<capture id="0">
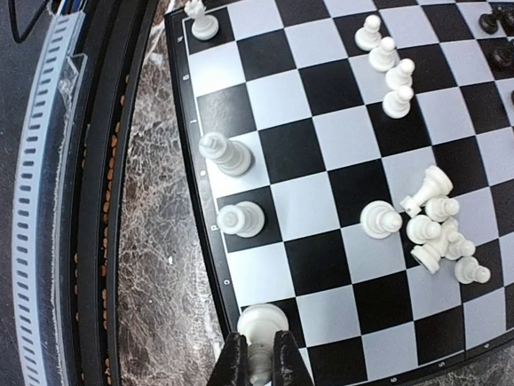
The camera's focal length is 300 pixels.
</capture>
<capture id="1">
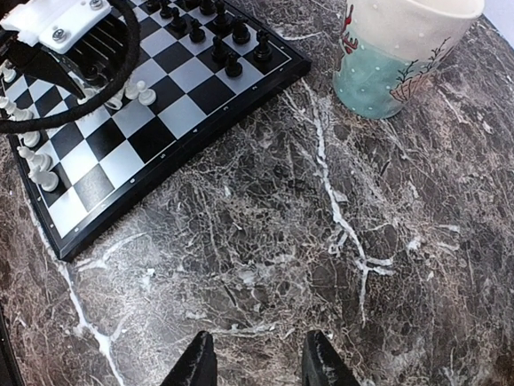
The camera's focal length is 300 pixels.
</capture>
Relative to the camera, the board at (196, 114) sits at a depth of 24.6 cm.
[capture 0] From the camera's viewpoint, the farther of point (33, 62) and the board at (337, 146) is point (33, 62).
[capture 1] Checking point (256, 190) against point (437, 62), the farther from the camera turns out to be point (256, 190).
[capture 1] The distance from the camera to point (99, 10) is 12.0 cm.
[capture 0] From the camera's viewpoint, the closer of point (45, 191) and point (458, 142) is point (458, 142).
